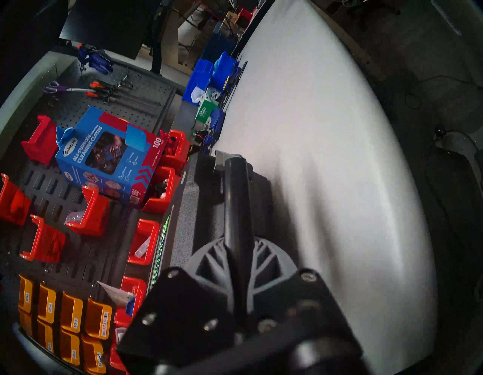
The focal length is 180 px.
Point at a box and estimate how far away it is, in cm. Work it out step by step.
Position in the image: (208, 103)
Edges: (200, 121), (216, 89)
Size in pixels = √((216 − 200)² + (121 − 89)²) = 36 px
Actual size ≈ 15.4 cm
Distance from the camera = focal length × actual size ÷ size in pixels = 180 × 15.4 ÷ 36 = 77.0 cm
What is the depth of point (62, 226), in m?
0.45
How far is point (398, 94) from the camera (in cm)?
87.4
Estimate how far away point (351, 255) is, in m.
0.13
